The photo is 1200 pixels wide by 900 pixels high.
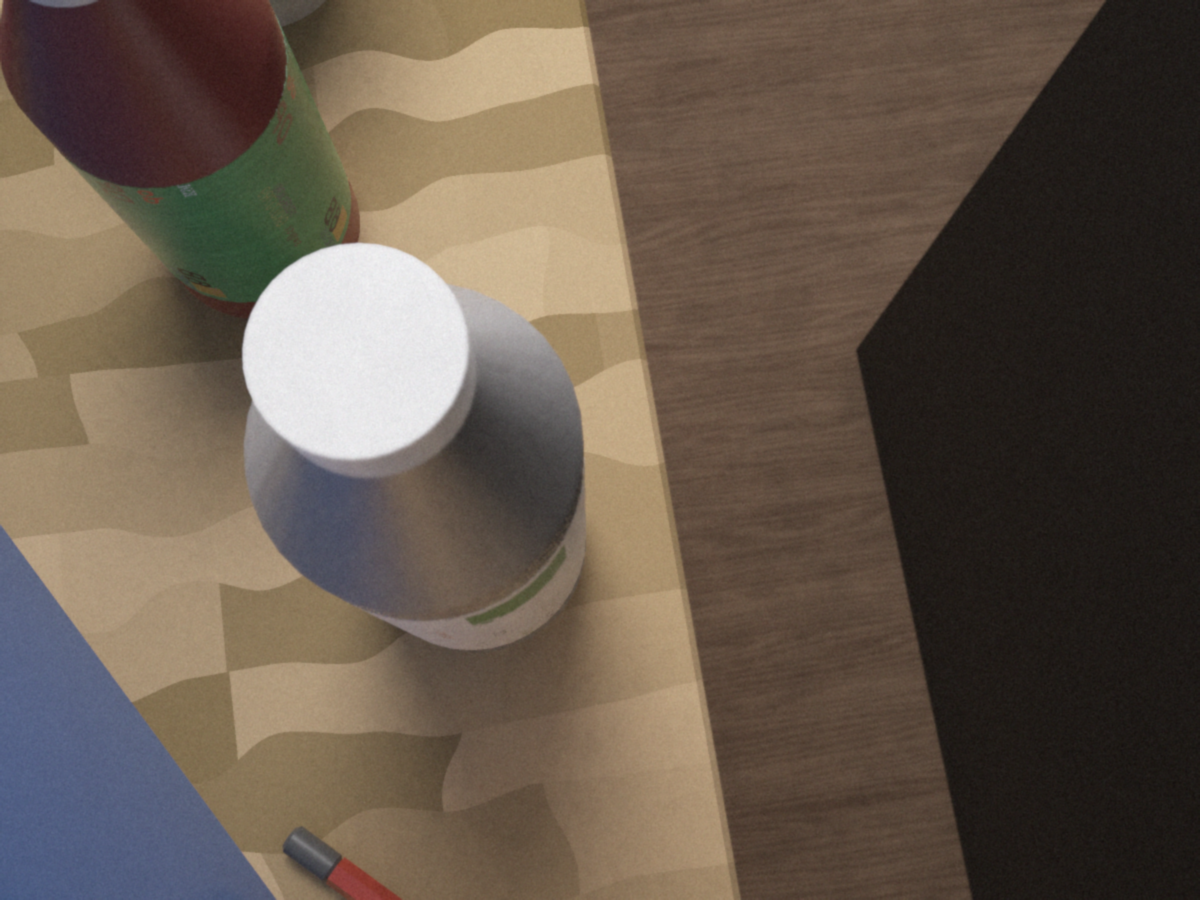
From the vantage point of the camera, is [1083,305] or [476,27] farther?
[1083,305]

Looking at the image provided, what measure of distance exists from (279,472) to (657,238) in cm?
114.0

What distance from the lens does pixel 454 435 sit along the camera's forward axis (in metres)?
0.18

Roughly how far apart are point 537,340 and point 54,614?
0.614 feet

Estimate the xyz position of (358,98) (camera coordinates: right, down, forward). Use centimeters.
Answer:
(-7.3, -10.7, 37.6)

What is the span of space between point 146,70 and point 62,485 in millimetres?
150

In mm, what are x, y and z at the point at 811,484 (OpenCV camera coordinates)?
(214, 35, 1255)

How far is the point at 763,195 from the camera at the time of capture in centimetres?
132.2

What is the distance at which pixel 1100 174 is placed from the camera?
2.291 feet

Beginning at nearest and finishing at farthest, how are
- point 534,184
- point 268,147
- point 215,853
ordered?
point 268,147, point 215,853, point 534,184

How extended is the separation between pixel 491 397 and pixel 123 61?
0.371 ft

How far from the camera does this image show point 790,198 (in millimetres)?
1321

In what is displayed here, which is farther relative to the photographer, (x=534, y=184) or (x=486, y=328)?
(x=534, y=184)

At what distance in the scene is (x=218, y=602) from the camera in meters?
0.34

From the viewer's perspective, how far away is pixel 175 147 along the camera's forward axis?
10.14 inches

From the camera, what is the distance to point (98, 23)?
23.4cm

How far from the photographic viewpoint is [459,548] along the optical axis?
202 millimetres

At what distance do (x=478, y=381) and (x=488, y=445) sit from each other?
0.01 m

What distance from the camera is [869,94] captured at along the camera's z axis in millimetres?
1348

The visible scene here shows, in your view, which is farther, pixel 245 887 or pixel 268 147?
pixel 245 887

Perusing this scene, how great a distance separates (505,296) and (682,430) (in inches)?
35.83

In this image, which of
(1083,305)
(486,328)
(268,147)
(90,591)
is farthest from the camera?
(1083,305)

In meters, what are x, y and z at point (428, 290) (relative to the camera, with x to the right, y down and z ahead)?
(-0.023, -0.022, 0.167)
